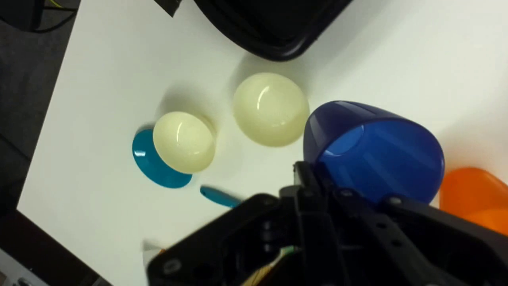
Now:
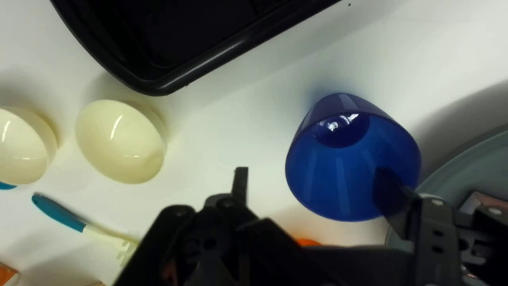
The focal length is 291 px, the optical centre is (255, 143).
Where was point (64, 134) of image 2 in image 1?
[219, 126]
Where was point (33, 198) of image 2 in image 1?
[201, 189]
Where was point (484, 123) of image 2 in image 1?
out of view
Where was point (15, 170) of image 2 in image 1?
[191, 162]
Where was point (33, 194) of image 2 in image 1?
[200, 187]
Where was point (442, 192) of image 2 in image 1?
out of view
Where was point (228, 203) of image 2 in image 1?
on the gripper
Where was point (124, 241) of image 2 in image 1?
hidden
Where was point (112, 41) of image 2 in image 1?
[249, 26]
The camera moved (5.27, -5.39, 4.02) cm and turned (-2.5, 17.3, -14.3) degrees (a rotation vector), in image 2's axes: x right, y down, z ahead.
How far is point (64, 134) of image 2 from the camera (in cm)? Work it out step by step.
In image 1: (219, 126)
Lens distortion: small
Corrected for the turn = (219, 126) rotated by (2.5, -17.3, 14.3) degrees = (132, 90)
Disparity in x = 132 - 64 = 68 px
Pixels from centre = 132 - 255 = -123 px
Depth = (focal length × move right - pixels from centre × move ahead) / disparity = (291 × 5.27 - (-123) × 4.02) / 68 = (1533.57 - (-494.46)) / 68 = 2028.03 / 68 = 29.8 cm
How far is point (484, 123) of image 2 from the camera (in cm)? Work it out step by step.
In image 1: out of view, so can't triangulate
Depth ≈ 22.7 cm
